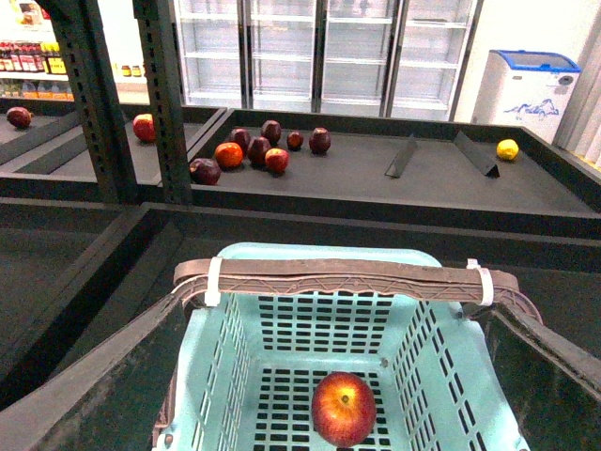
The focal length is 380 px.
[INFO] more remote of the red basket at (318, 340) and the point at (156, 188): no red basket in view
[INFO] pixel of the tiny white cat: can't see any tiny white cat
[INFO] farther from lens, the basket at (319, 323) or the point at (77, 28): the point at (77, 28)
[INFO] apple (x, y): (343, 408)
